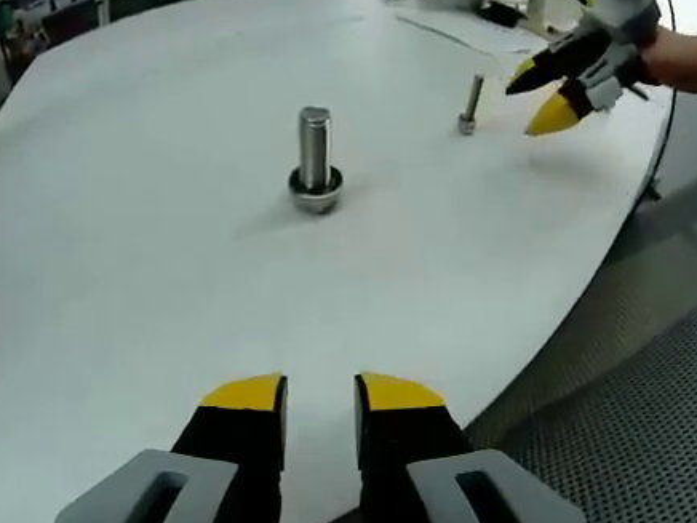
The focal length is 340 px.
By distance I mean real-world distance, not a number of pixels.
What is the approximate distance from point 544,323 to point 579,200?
0.494 feet

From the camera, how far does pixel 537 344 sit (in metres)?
0.179

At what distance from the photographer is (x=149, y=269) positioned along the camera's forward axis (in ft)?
0.620

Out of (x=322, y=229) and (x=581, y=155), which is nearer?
(x=322, y=229)

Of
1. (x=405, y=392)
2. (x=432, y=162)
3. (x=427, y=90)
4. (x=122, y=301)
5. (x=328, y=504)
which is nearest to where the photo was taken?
(x=405, y=392)

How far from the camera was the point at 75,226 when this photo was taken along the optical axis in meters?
0.202

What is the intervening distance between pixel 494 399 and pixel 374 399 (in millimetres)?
102

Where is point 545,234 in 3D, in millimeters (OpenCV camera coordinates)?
(155, -17, 232)

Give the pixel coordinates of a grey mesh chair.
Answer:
[648, 365]

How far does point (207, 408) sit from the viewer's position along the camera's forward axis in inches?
3.40

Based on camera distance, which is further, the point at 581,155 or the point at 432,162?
the point at 581,155

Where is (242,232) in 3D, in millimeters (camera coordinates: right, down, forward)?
(-69, -18, 212)

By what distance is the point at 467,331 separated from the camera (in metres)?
0.183

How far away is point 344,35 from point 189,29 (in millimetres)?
320

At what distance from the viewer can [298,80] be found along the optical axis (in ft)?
1.137

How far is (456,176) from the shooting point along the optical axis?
26.1 centimetres

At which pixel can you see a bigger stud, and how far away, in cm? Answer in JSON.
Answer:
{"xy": [315, 154], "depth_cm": 19.6}

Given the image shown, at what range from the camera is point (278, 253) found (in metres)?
0.205
